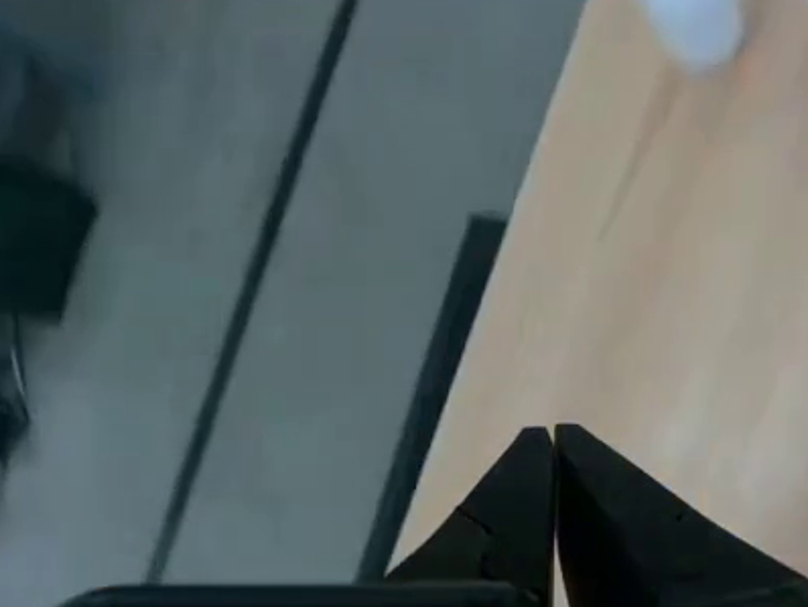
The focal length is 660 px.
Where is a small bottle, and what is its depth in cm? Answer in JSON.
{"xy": [677, 13], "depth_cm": 25.0}
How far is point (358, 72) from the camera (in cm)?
177.9
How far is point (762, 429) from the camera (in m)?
0.243
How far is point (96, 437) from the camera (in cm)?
204.6
